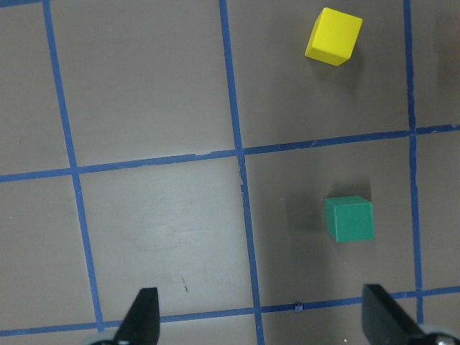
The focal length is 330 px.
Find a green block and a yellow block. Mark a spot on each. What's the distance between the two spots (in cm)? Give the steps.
Green block: at (348, 213), depth ~ 42.3 cm
Yellow block: at (336, 29), depth ~ 39.9 cm
Difference in the image plane ~ 22.5 cm
Depth difference = 42.3 - 39.9 = 2.4 cm
Straight-line distance = sqrt(difference in the image plane**2 + depth difference**2) = sqrt(22.5**2 + 2.4**2) = 22.6 cm
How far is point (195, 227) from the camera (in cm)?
48.2
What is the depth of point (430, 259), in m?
0.483
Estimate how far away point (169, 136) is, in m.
0.466
